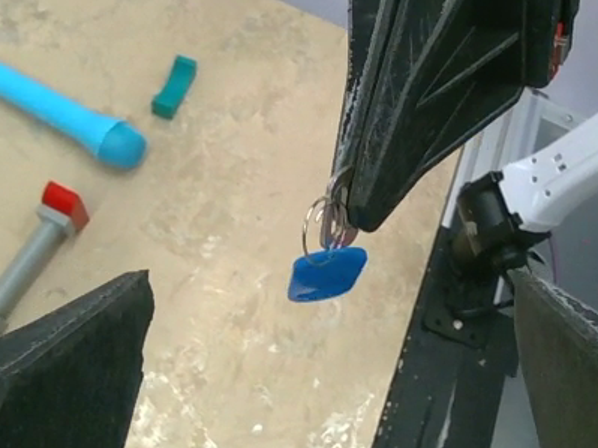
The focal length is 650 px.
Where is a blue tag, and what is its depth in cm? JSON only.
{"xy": [327, 270], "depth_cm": 18.7}
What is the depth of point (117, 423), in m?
0.125
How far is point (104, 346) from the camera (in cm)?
11.7
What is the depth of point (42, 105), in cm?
67.6
